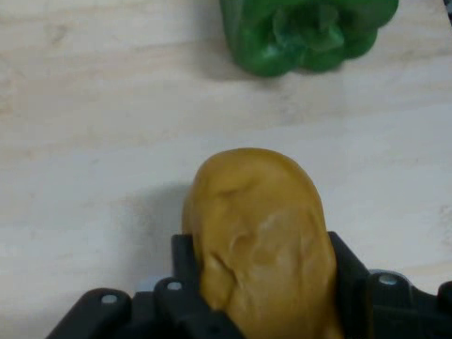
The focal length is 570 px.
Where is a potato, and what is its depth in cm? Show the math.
Location: (265, 247)
Opposite edges: (199, 271), (329, 238)
Size in the image = sqrt((329 - 199)**2 + (271 - 238)**2) = 134 px
Real size ~ 4.0 cm
Distance = focal length * real size / size in the image = 570 * 4.0 / 134 = 17.0 cm
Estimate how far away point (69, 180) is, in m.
0.24
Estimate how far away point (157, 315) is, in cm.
14.4
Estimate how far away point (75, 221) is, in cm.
23.6
